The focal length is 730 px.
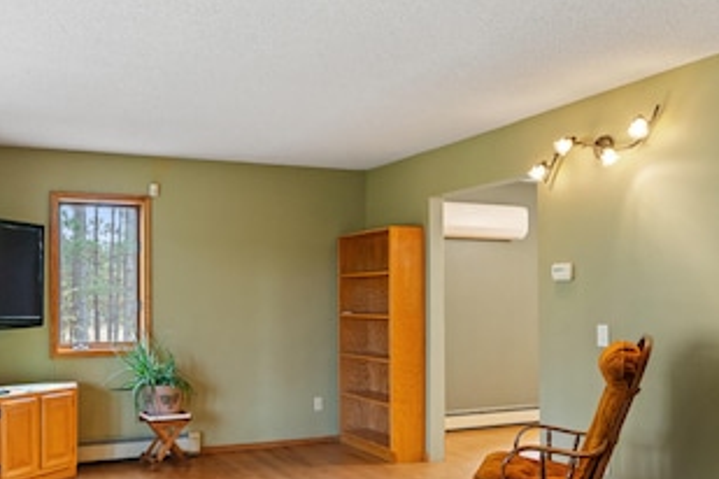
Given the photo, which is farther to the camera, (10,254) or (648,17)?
(10,254)

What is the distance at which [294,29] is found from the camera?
10.6 feet

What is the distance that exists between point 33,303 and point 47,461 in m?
1.14

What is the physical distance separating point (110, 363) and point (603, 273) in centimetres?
367

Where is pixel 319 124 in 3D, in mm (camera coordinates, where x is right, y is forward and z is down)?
(-281, 4971, -763)

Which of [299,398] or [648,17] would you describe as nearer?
[648,17]

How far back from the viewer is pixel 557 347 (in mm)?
4625

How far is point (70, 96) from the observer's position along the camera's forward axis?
163 inches

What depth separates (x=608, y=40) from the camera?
3.48m

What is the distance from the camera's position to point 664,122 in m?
4.00

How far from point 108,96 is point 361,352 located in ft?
10.7

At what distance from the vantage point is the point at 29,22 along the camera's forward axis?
303 cm

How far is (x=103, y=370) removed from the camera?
5.57 meters

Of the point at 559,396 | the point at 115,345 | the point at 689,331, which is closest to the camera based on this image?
the point at 689,331

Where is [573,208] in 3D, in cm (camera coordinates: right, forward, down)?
(126, 454, -18)

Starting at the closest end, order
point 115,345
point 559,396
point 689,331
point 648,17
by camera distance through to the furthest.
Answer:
point 648,17
point 689,331
point 559,396
point 115,345

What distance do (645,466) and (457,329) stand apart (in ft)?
11.6

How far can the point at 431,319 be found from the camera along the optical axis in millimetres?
5925

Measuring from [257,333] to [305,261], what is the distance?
0.78m

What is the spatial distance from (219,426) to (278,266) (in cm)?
146

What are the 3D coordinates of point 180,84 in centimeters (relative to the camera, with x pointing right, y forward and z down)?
(-98, 398, -84)

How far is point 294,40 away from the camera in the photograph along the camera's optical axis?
3363 millimetres

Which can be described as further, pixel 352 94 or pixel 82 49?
pixel 352 94
